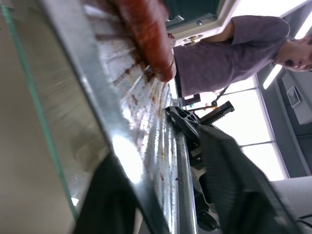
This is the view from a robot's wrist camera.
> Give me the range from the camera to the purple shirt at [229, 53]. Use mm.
Approximately 939 millimeters.
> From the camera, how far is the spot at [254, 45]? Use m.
Approximately 0.940 meters.
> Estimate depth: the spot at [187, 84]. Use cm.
Approximately 96.6 centimeters.
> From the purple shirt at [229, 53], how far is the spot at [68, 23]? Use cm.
Approximately 100.0 centimeters.
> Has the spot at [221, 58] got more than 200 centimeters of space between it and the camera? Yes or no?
No.
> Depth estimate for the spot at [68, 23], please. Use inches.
Approximately 2.4 inches.
